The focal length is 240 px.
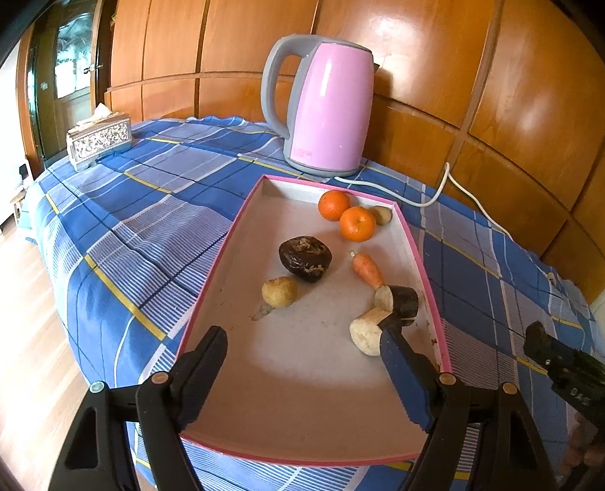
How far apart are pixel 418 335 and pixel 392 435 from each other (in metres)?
0.09

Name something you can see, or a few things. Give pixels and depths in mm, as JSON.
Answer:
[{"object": "pink-rimmed shallow tray", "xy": [211, 280], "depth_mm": 172}]

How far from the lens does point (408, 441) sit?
0.12 m

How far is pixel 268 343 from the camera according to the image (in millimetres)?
166

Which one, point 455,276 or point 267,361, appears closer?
point 267,361

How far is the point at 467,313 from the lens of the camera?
0.747 ft

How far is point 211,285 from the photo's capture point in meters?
0.17

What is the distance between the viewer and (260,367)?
0.495ft

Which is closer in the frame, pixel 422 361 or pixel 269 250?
pixel 422 361

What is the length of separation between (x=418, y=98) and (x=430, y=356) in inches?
19.85

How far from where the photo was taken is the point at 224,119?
0.63 meters

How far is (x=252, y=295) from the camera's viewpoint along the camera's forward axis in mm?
196

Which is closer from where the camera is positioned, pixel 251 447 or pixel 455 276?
pixel 251 447

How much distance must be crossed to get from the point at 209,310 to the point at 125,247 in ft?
0.47

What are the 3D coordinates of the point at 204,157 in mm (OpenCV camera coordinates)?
(-188, -172, 414)

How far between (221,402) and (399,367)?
11.6 centimetres

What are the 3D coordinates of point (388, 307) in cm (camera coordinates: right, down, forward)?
(6.8, 4.8, 17.6)

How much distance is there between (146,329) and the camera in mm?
154
